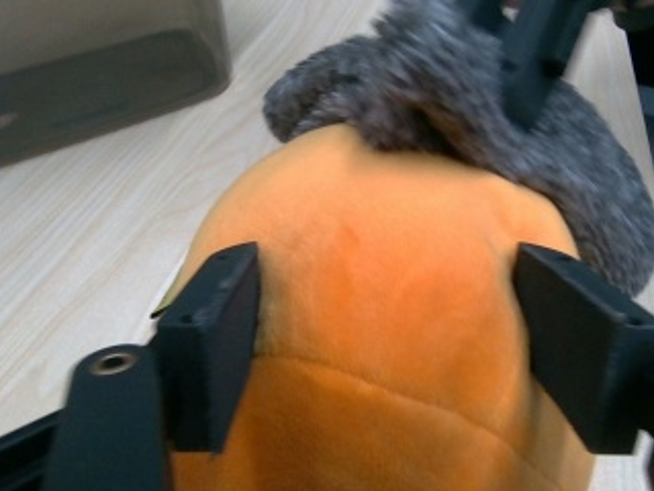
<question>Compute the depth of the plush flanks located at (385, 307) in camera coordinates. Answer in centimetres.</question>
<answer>8.3 cm or so.</answer>
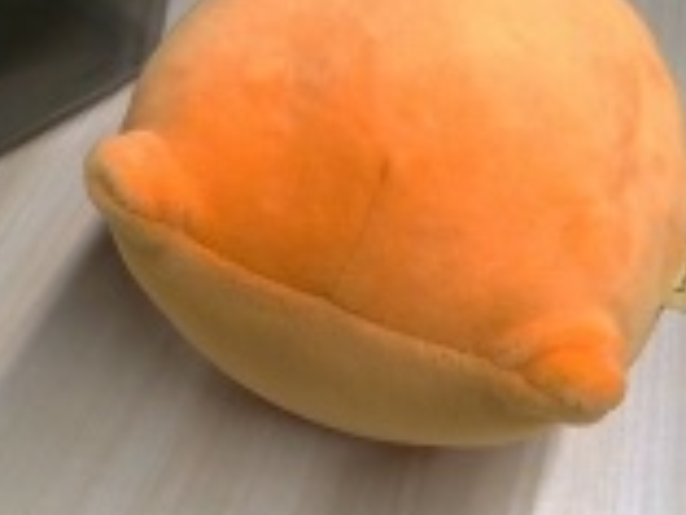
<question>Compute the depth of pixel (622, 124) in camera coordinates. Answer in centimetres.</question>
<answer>19.7 cm or so.</answer>
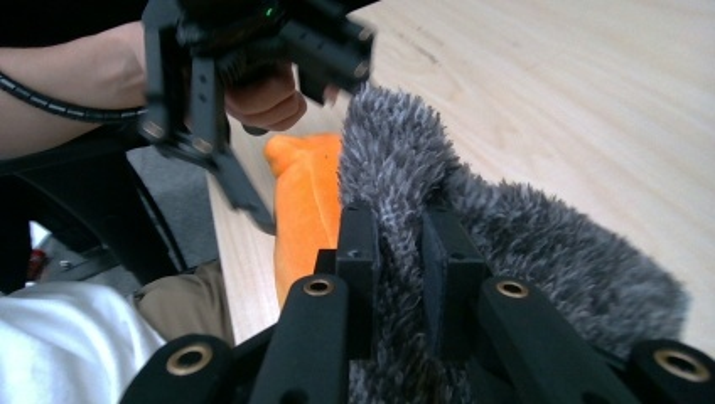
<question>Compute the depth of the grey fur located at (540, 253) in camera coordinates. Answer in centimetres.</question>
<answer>10.1 cm or so.</answer>
